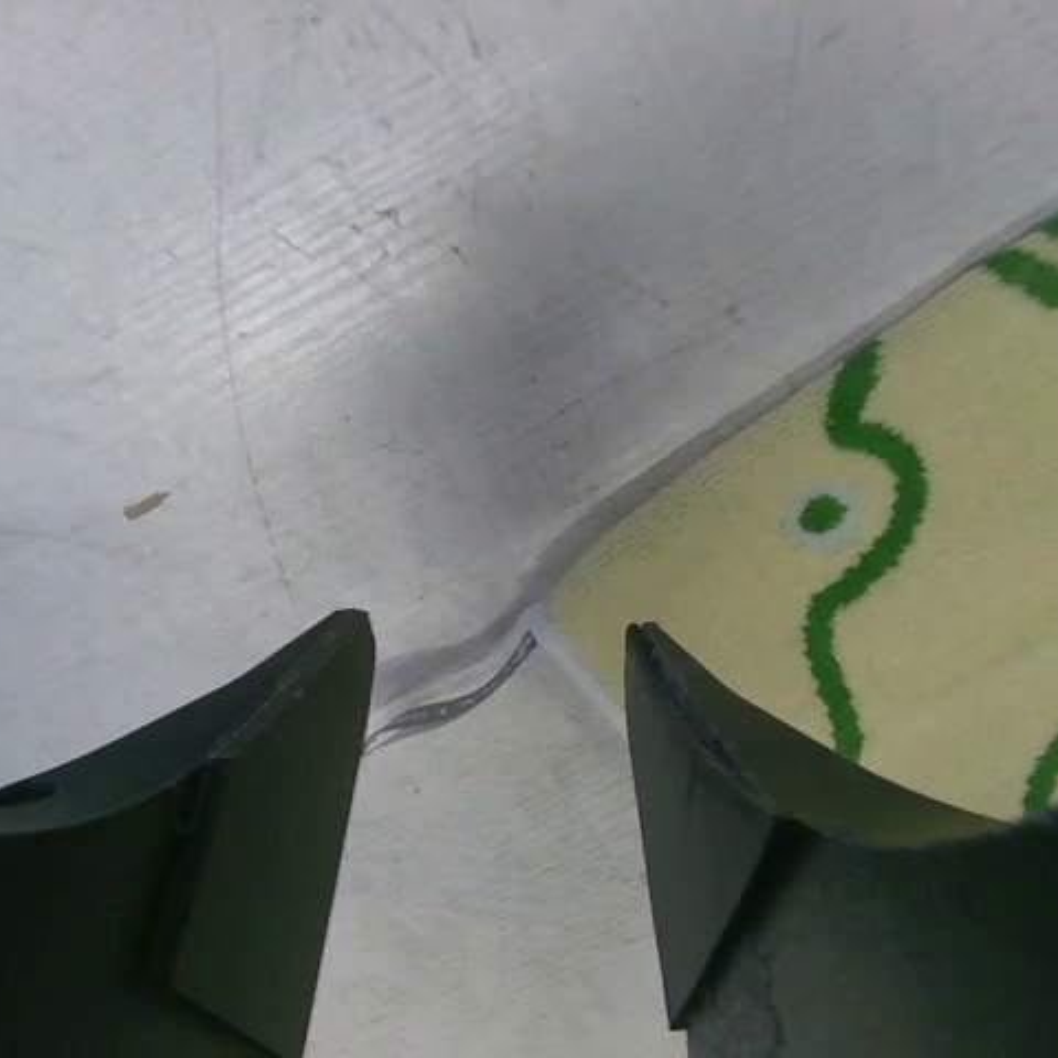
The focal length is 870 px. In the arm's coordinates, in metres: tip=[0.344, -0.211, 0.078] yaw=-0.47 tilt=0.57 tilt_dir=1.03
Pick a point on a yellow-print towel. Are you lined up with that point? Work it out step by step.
Yellow-print towel: pixel (957, 563)
Where the gripper would land: (496, 521)
Gap right in the image ≈ 0.118 m
Gap up in the image ≈ -0.011 m
Image right, in the arm's axes = (cos(yaw), sin(yaw)) = (cos(-0.47), sin(-0.47)) = (0.892, -0.453)
Image up, in the arm's axes = (-sin(yaw), cos(yaw)) = (0.453, 0.892)
Move = gap right × image right + gap up × image up = 0.118 × (0.892, -0.453) + (-0.011) × (0.453, 0.892) = (0.100, -0.063) m
Target = tip + move = (0.344, -0.211) + (0.100, -0.063) = (0.444, -0.274) m
Distance to move = √(0.100² + (-0.063)²) = 0.118 m
Lined up (within 0.02 m)? 0.118 ≥ 0.02, so no
